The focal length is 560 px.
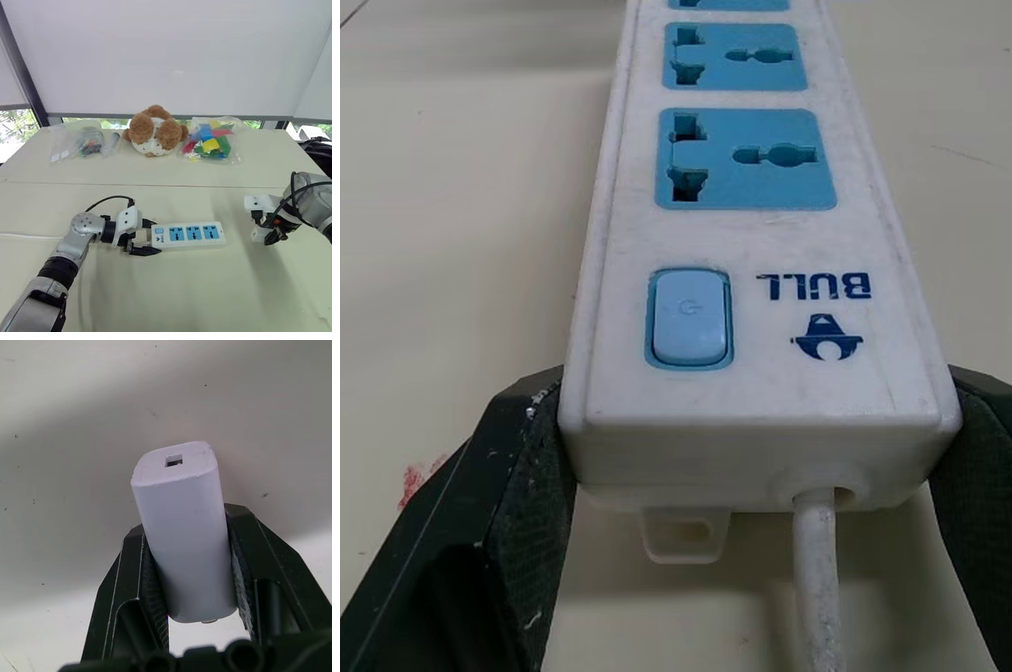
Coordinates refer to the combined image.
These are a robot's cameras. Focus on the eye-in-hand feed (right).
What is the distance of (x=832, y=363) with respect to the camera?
0.258 feet

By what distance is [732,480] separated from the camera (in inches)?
3.30

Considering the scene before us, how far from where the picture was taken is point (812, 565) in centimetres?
8.0

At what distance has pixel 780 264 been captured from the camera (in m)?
0.09

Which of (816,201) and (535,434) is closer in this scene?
(535,434)

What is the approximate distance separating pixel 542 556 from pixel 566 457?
0.60 inches

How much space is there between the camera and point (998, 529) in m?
0.07

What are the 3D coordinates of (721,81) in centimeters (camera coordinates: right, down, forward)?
(1.1, -5.9, 12.8)

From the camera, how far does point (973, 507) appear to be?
0.07 m

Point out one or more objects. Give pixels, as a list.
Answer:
- white cord (819, 587)

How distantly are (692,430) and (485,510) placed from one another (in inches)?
1.09

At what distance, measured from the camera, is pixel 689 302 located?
8.6 cm

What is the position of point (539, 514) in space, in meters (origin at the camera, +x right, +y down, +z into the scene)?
(-0.018, 0.023, 0.072)

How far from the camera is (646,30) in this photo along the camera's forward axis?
14.6 centimetres

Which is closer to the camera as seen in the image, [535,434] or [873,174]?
[535,434]

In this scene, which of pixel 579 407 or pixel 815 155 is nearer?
pixel 579 407

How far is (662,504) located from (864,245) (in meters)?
0.06

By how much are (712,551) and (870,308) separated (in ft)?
0.16
